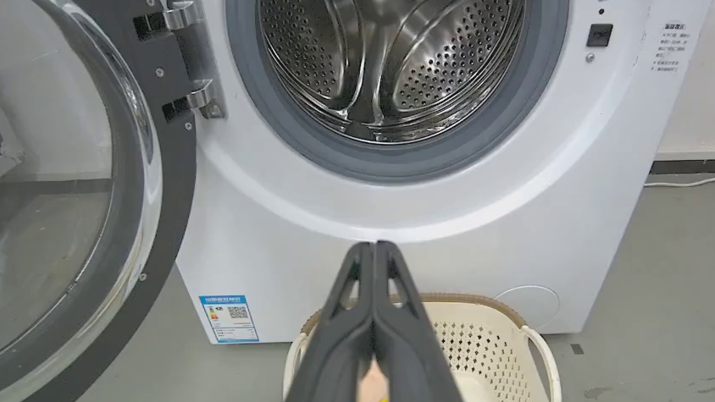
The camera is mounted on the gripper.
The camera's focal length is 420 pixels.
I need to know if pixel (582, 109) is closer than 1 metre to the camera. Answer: yes
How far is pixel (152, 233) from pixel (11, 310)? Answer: Estimated: 130 millimetres.
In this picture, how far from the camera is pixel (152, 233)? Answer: About 322 millimetres.
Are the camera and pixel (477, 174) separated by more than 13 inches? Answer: yes
